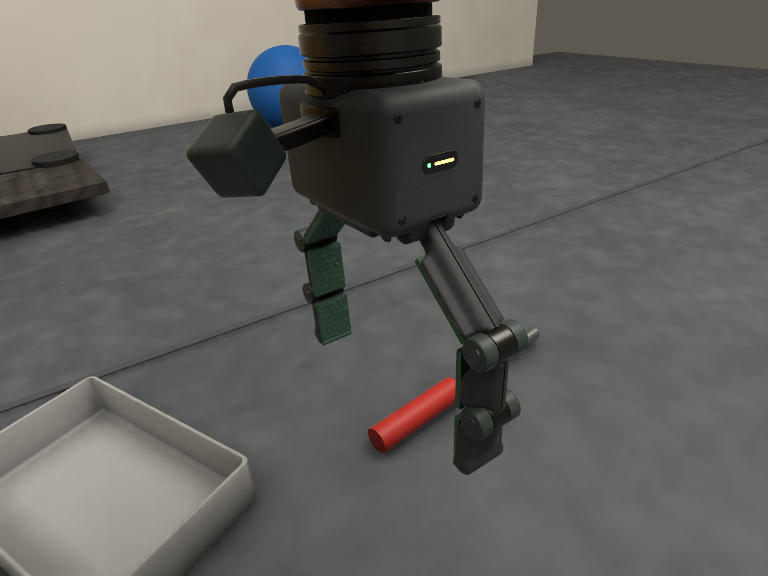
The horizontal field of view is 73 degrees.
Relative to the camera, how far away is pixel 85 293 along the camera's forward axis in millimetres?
824

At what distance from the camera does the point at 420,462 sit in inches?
19.71

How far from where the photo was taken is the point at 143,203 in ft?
3.84

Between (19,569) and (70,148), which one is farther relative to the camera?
(70,148)

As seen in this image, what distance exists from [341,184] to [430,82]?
58 millimetres

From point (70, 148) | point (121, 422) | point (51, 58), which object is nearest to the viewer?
point (121, 422)

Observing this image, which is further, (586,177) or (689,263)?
(586,177)

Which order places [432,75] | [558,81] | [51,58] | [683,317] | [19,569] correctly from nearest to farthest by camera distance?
[432,75]
[19,569]
[683,317]
[51,58]
[558,81]

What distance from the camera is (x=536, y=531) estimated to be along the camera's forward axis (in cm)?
43.2

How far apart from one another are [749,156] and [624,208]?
1.633 ft

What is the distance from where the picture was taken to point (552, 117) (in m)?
1.68

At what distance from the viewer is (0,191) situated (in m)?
1.05

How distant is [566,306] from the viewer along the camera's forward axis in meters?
0.72

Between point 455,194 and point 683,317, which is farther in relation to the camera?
point 683,317

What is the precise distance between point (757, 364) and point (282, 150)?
634 mm

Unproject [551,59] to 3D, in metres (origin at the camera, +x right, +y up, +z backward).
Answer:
(0.917, 1.251, -2.823)

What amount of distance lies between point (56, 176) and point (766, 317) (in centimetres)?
132.4

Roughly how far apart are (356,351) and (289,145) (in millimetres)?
473

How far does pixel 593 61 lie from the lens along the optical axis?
2682 millimetres

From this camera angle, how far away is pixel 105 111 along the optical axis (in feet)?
5.72

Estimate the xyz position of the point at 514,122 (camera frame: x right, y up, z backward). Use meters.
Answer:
(0.417, 0.529, -1.647)

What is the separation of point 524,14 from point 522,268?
218.0cm

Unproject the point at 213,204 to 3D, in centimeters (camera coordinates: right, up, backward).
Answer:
(-37.8, 18.5, -114.3)
